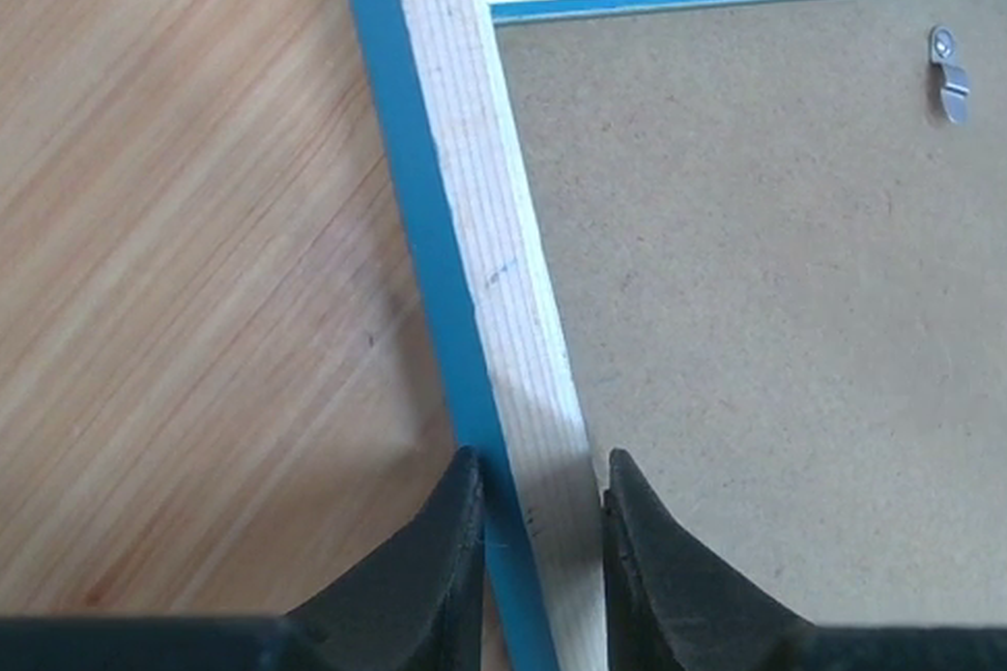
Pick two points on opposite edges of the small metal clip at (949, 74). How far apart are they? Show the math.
Real size ~ 2.1 cm
Edge pixels: (937, 28), (962, 122)
Size in the image = sqrt((962 - 937)**2 + (122 - 28)**2) = 97 px
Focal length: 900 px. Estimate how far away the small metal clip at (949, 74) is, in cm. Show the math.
Depth = focal length * real size / size in the image = 900 * 2.1 / 97 = 19.5 cm
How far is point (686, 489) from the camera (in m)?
0.161
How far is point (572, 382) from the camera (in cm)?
15.2
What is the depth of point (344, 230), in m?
0.143
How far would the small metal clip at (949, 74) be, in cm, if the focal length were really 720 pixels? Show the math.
Depth = focal length * real size / size in the image = 720 * 2.1 / 97 = 15.6 cm
